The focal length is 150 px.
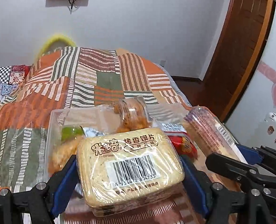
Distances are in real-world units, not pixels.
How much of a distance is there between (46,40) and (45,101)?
1.18 meters

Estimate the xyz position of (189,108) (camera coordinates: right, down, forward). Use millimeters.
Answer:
(162, -11, 438)

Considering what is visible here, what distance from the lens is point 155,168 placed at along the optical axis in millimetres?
97

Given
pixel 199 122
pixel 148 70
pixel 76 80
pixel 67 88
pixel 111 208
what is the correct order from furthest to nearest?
pixel 148 70 → pixel 76 80 → pixel 67 88 → pixel 199 122 → pixel 111 208

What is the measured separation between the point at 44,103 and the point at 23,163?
0.20 meters

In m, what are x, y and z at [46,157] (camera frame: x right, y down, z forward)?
(-0.114, 0.056, 0.148)

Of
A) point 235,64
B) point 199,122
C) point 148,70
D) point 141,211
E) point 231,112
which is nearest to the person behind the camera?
point 199,122

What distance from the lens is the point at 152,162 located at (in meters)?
0.10

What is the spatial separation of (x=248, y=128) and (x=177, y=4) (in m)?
1.54

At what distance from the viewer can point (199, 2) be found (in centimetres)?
136.8

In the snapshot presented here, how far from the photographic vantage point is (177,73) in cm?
207.9

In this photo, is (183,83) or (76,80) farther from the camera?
(183,83)

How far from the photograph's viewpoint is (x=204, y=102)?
2.02m

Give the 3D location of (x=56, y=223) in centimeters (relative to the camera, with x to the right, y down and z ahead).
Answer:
(-11.3, 15.6, 13.4)

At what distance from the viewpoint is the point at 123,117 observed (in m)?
0.20

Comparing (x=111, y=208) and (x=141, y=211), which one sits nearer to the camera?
(x=111, y=208)

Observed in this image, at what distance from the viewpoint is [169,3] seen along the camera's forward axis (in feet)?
4.26

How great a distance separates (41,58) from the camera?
1.884 feet

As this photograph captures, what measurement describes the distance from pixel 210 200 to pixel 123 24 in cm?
159.9

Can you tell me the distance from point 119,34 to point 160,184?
5.186ft

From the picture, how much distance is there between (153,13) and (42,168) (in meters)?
1.69

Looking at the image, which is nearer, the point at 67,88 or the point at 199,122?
the point at 199,122

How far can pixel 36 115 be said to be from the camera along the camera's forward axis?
10.14 inches
